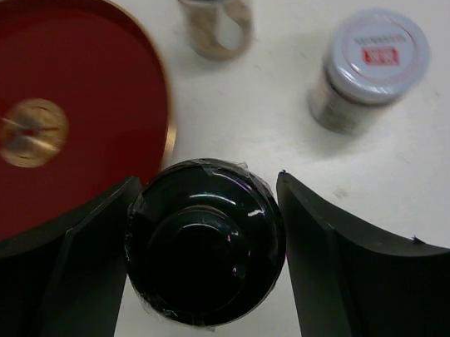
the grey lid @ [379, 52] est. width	6.0 cm
